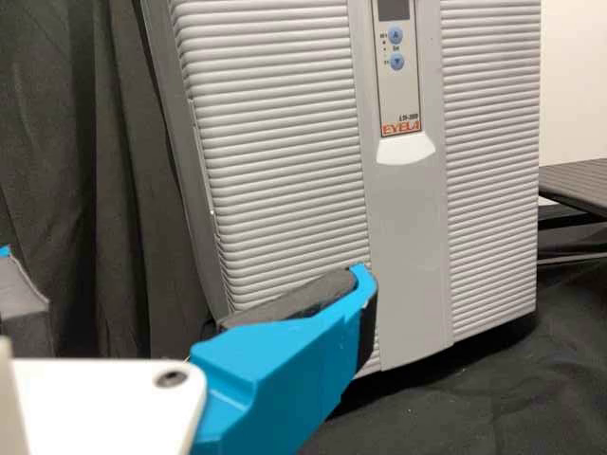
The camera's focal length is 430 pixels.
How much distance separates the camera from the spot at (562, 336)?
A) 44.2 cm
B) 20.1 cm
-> A
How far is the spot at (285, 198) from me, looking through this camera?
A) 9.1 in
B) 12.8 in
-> B
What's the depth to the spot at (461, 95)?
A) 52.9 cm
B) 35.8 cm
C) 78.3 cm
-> B
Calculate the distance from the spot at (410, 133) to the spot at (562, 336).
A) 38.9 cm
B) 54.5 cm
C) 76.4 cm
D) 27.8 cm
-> D
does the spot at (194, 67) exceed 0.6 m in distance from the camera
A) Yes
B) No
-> B
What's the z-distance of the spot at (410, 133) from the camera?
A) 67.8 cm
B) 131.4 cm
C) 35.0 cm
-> C
